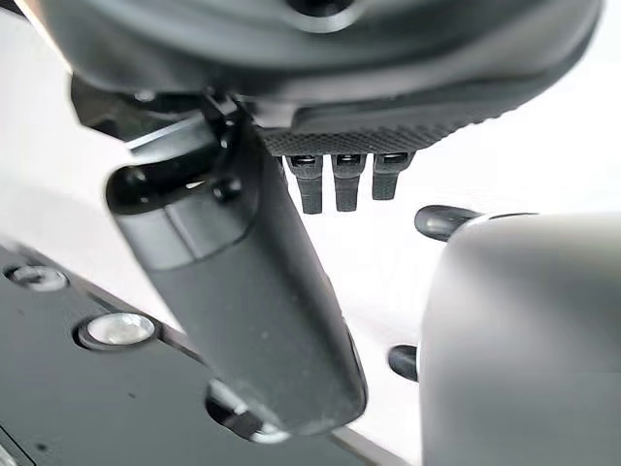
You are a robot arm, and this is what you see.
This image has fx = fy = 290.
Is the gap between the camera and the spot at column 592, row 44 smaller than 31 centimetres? No.
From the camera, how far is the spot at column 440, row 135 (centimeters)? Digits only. 8.1
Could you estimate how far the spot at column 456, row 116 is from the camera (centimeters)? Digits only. 6.7
